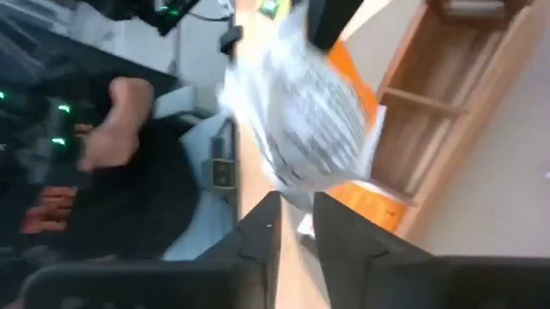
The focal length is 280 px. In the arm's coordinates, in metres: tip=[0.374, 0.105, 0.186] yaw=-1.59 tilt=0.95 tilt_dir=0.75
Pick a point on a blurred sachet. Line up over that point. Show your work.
Blurred sachet: pixel (314, 129)
Going straight down, the gripper lands at: (422, 217)
Error right in the picture ≈ 0.008 m, after correcting for the viewing angle (in raw pixels, the point is left of the landing spot)
Error up in the picture ≈ 0.028 m
Picture right, in the arm's axes = (cos(yaw), sin(yaw)) = (cos(-1.59), sin(-1.59)) = (-0.019, -1.000)
Picture up, in the arm's axes = (-sin(yaw), cos(yaw)) = (1.000, -0.019)
Move = error right * picture right + error up * picture up = 0.008 * (-0.019, -1.000) + 0.028 * (1.000, -0.019) = (0.028, -0.009) m
Goal = tip + move = (0.374, 0.105) + (0.028, -0.009) = (0.402, 0.096) m
Distance to move = sqrt(0.028^2 + (-0.009)^2) = 0.029 m
Lined up before moving (within 0.02 m)? 0.029 >= 0.02, so no
